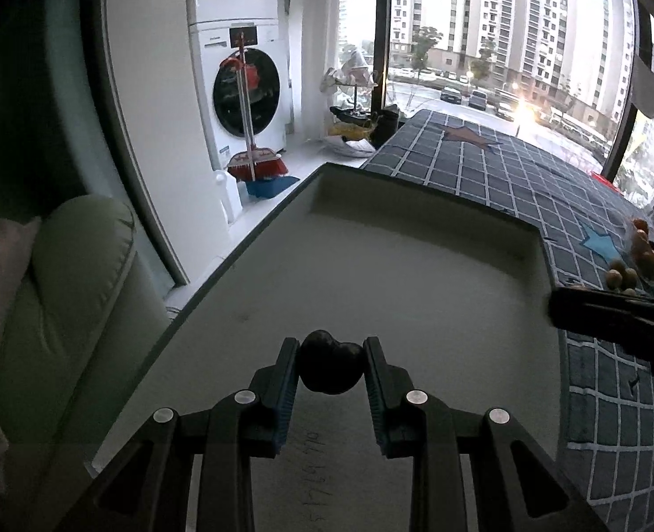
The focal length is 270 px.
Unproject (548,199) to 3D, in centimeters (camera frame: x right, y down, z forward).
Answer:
(32.4, -10.1, 29.8)

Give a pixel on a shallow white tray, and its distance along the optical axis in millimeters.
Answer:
(418, 256), 205 millimeters

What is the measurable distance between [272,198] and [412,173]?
106.0 cm

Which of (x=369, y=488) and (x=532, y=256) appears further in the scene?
(x=532, y=256)

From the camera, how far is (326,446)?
0.113m

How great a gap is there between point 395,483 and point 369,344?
0.073 meters

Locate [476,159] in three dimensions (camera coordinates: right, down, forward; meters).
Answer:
(0.237, -0.172, 0.367)

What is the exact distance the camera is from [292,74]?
153.7cm

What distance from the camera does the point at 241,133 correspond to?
1.215 metres

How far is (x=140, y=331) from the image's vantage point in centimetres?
44.0

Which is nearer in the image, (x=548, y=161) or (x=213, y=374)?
(x=213, y=374)

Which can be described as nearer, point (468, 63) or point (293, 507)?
point (293, 507)

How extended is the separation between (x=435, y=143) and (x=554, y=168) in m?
0.293

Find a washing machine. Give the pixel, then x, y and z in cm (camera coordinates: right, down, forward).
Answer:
[264, 89], at (-33.7, -94.9, 123.1)

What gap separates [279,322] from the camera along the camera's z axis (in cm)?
16.3

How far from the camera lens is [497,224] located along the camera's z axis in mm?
205

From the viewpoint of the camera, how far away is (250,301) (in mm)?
173

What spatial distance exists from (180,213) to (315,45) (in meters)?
1.341

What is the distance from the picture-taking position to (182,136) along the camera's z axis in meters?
0.672

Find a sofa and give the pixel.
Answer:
[63, 282]
